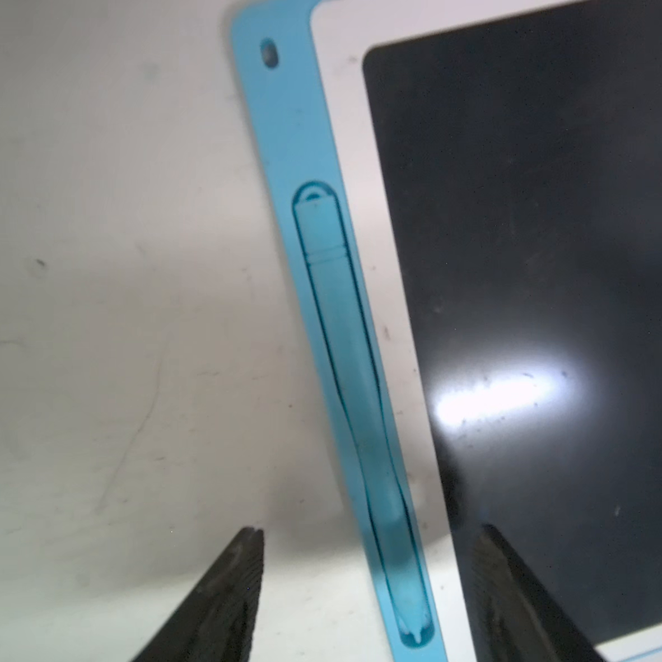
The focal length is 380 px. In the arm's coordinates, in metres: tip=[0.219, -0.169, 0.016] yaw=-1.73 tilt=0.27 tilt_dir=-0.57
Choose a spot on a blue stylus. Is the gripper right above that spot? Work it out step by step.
Blue stylus: pixel (318, 218)
Going straight down, the gripper lands at: (366, 518)
Error right in the image ~ -0.010 m
Error up in the image ~ 0.075 m
Image right, in the arm's axes = (cos(yaw), sin(yaw)) = (cos(-1.73), sin(-1.73)) = (-0.159, -0.987)
Image up, in the arm's axes = (-sin(yaw), cos(yaw)) = (0.987, -0.159)
Move = error right * image right + error up * image up = -0.010 * (-0.159, -0.987) + 0.075 * (0.987, -0.159) = (0.076, -0.002) m
Target = tip + move = (0.219, -0.169) + (0.076, -0.002) = (0.295, -0.171) m
Distance to move = sqrt(0.076**2 + (-0.002)**2) = 0.076 m
Lined up (within 0.02 m)? 0.076 >= 0.02, so no
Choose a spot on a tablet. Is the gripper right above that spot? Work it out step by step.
Tablet: pixel (620, 180)
Going straight down, the gripper lands at: (366, 518)
Error right in the image ~ 0.063 m
Error up in the image ~ 0.083 m
Image right, in the arm's axes = (cos(yaw), sin(yaw)) = (cos(-1.73), sin(-1.73)) = (-0.159, -0.987)
Image up, in the arm's axes = (-sin(yaw), cos(yaw)) = (0.987, -0.159)
Move = error right * image right + error up * image up = 0.063 * (-0.159, -0.987) + 0.083 * (0.987, -0.159) = (0.072, -0.075) m
Target = tip + move = (0.219, -0.169) + (0.072, -0.075) = (0.291, -0.244) m
Distance to move = sqrt(0.072**2 + (-0.075)**2) = 0.104 m
Lined up (within 0.02 m)? 0.104 >= 0.02, so no
